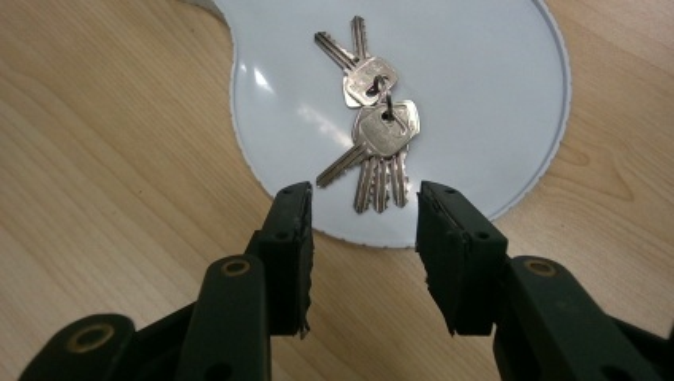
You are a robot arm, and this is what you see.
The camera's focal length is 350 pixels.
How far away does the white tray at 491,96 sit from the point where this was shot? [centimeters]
Estimated at 17 centimeters.
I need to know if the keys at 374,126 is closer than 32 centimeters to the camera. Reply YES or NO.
YES
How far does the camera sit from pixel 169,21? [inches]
That's 8 inches.
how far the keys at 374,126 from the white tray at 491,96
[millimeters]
Estimated: 60 millimeters.
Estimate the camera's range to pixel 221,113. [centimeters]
Approximately 19 centimeters.
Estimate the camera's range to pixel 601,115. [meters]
About 0.17 meters.
